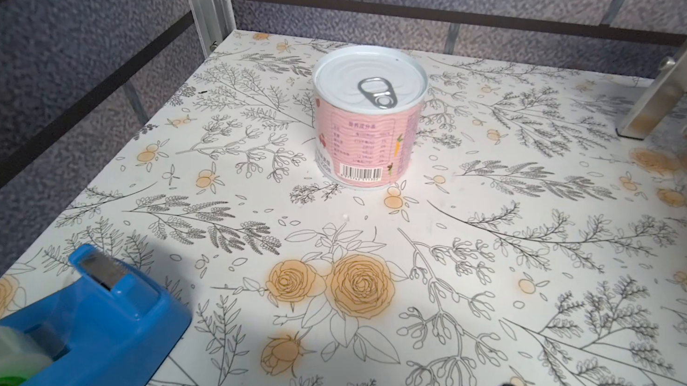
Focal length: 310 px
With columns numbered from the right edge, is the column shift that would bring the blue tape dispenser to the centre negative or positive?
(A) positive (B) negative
(B) negative
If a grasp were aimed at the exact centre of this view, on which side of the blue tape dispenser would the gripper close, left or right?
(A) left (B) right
(B) right
